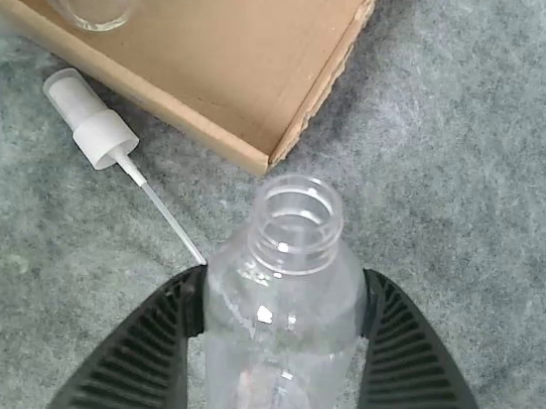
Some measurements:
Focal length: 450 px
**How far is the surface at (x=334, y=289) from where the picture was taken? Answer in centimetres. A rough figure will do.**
~12 cm

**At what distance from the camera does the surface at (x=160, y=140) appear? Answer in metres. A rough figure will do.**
~0.21 m

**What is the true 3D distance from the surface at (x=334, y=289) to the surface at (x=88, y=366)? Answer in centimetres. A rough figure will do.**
~6 cm

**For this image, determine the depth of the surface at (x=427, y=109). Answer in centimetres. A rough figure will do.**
~22 cm

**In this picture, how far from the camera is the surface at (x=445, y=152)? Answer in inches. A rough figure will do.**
~9 in

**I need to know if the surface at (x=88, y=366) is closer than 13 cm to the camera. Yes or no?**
yes

